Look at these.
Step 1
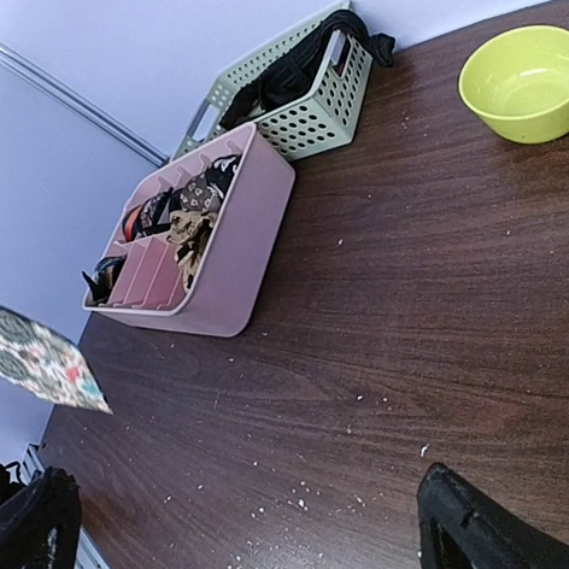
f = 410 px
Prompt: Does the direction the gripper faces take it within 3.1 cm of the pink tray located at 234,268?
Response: No

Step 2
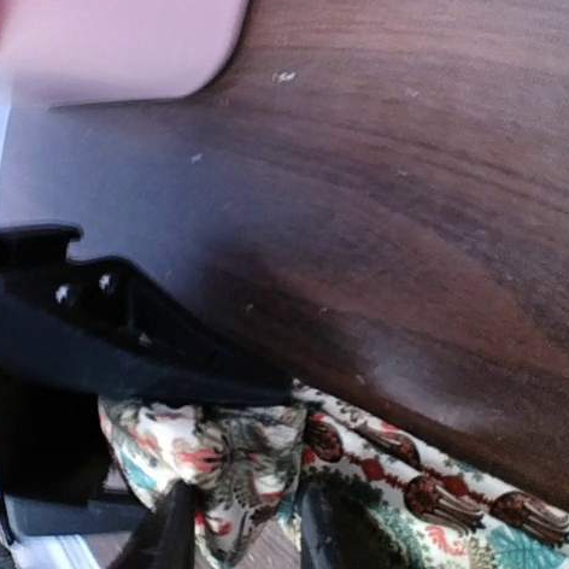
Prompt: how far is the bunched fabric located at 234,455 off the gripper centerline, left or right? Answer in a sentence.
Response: The TCP must translate sideways to align with the bunched fabric located at 234,455, by 0.3 cm to the left.

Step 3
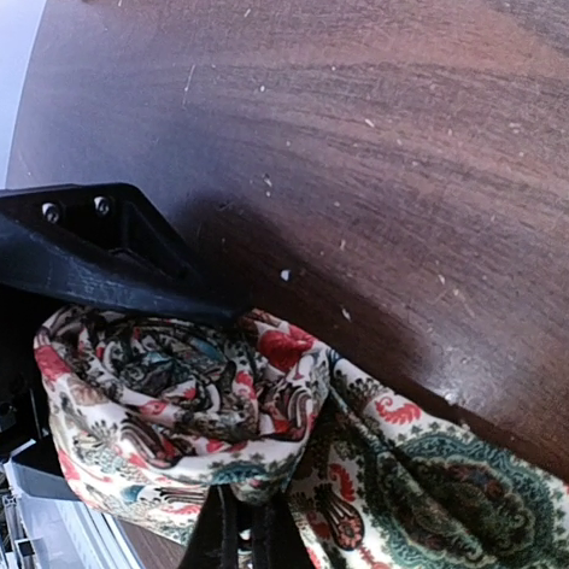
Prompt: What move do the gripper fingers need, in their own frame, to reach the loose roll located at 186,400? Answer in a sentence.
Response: To touch the loose roll located at 186,400, the robot must shift its gripper 1.4 cm to the left, 2.3 cm up and 1.1 cm forward.

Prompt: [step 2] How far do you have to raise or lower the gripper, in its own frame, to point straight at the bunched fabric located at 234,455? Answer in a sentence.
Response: In the wrist camera image, the vertical offset of the bunched fabric located at 234,455 from the gripper's pointing line is 0.9 cm up.

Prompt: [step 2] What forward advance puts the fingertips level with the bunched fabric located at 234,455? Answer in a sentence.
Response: The forward distance from the fingertips along the approach axis to the bunched fabric located at 234,455 is 0.6 cm.

